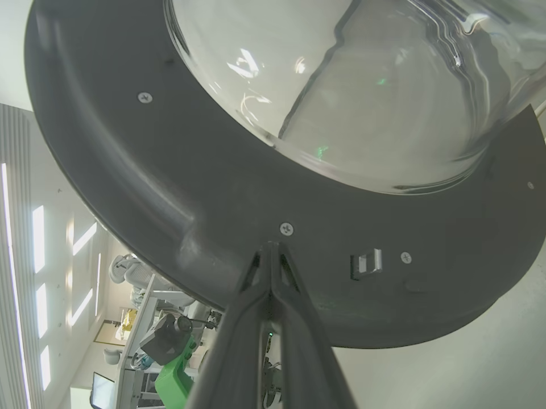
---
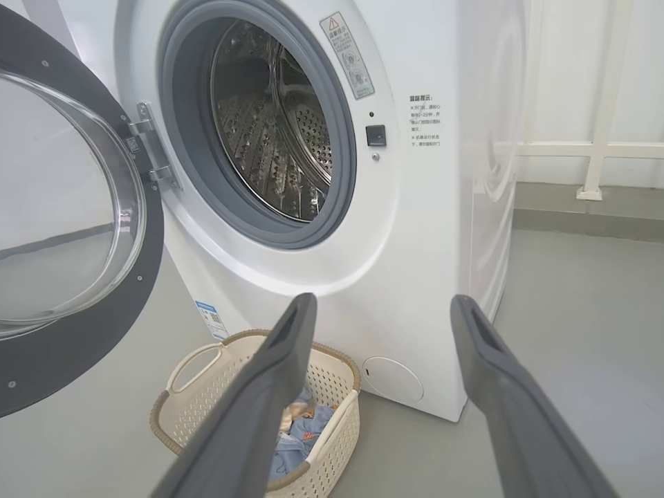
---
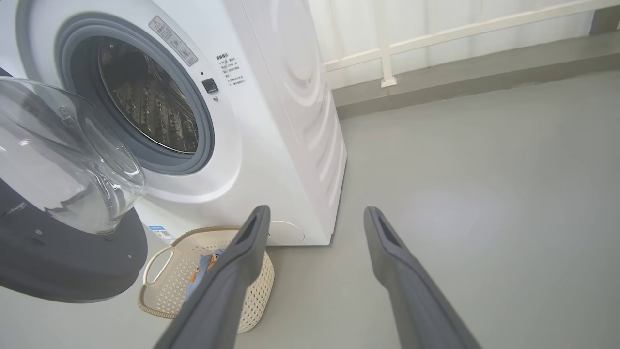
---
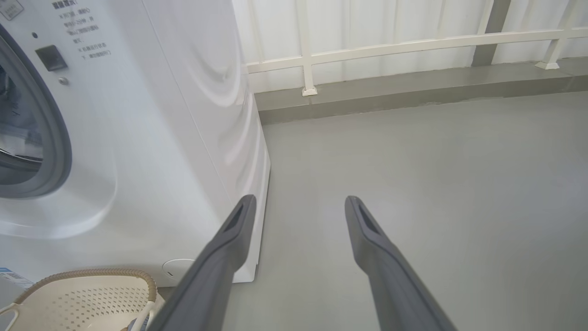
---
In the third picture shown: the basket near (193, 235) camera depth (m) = 0.68
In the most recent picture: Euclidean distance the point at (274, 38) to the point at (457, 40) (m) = 0.82
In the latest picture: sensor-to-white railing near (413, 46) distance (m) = 0.99
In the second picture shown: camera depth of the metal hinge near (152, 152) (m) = 0.61
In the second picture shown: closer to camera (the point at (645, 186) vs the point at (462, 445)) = point at (462, 445)
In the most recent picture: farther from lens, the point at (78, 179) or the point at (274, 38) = point at (274, 38)
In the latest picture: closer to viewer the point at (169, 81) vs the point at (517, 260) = point at (169, 81)
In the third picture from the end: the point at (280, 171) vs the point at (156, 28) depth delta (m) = 0.32
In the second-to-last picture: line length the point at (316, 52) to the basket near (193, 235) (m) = 0.62
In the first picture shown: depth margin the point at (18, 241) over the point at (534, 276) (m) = 1.60
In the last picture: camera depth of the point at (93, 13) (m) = 0.18
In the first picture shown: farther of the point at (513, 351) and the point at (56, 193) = point at (56, 193)
